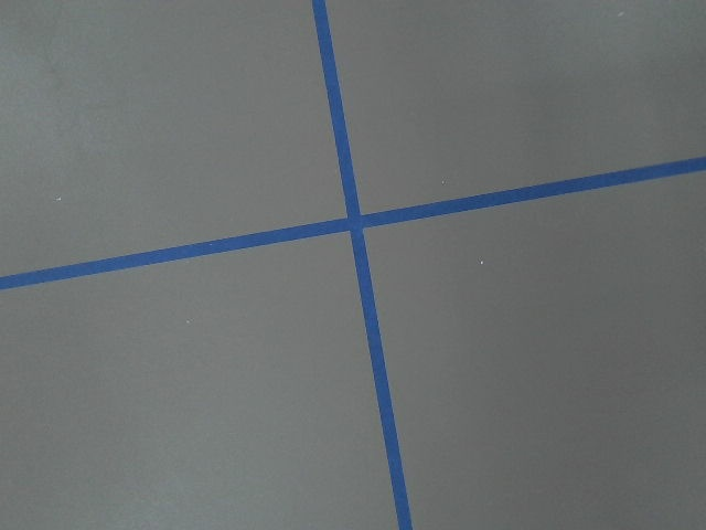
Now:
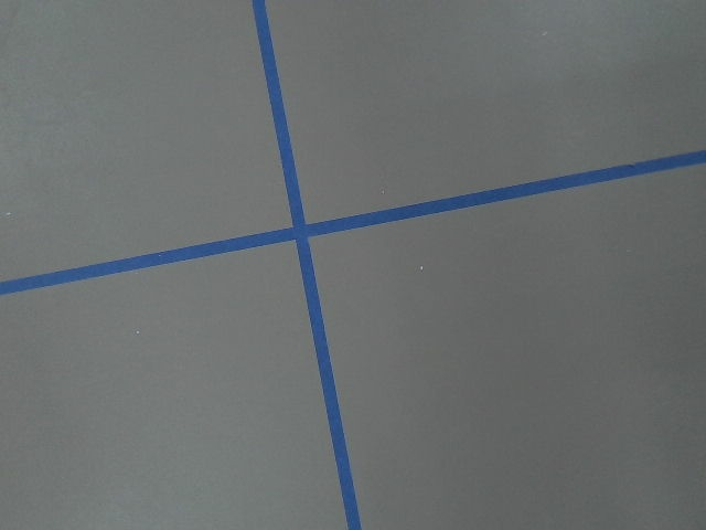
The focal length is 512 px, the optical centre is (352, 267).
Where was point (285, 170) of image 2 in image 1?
[340, 158]
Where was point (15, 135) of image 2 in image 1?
[66, 118]
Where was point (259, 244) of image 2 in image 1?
[312, 235]
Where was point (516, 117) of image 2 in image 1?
[588, 104]
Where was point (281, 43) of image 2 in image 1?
[339, 24]
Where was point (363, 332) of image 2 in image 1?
[418, 328]
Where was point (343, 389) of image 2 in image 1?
[396, 386]
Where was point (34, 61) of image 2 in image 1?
[85, 42]
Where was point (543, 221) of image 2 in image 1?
[613, 215]
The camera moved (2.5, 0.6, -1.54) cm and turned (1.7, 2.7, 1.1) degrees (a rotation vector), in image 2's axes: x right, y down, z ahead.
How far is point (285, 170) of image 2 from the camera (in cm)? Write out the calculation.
Match in image 1: (340, 158)
Lens distortion: small
With the camera's turn undone = (340, 158) rotated by (-1.7, -2.7, -1.1) degrees = (314, 174)
Disparity in x = 314 - 285 = 29 px
Pixels from centre = 314 - 352 = -38 px
Depth = (focal length · move right - pixels from centre · move ahead) / disparity = (512 · 2.5 - (-38) · (-1.54)) / 29 = (1280 - 58.52) / 29 = 1221.48 / 29 = 42.1 cm
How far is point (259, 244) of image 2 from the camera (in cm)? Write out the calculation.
Match in image 1: (312, 235)
Lens distortion: small
With the camera's turn undone = (312, 235) rotated by (-1.7, -2.7, -1.1) degrees = (287, 251)
Disparity in x = 287 - 259 = 28 px
Pixels from centre = 287 - 352 = -65 px
Depth = (focal length · move right - pixels from centre · move ahead) / disparity = (512 · 2.5 - (-65) · (-1.54)) / 28 = (1280 - 100.1) / 28 = 1179.9 / 28 = 42.1 cm
